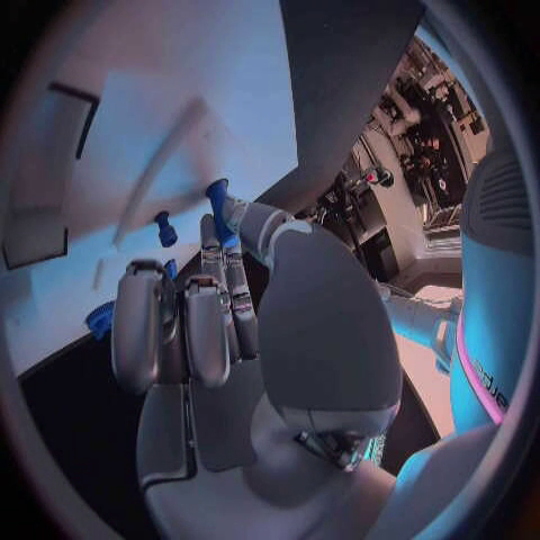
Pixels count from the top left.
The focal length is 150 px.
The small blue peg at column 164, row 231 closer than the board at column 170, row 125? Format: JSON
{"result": false}
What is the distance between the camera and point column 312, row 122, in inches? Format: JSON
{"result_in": 4.8}
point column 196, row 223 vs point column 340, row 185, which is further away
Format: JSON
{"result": "point column 340, row 185"}
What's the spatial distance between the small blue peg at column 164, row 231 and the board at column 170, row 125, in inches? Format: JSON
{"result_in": 2.5}
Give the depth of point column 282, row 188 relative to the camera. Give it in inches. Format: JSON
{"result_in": 10.0}
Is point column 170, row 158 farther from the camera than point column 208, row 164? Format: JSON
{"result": false}
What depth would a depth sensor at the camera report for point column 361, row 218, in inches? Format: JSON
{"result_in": 47.1}
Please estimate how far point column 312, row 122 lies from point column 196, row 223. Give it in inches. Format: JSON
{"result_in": 6.0}
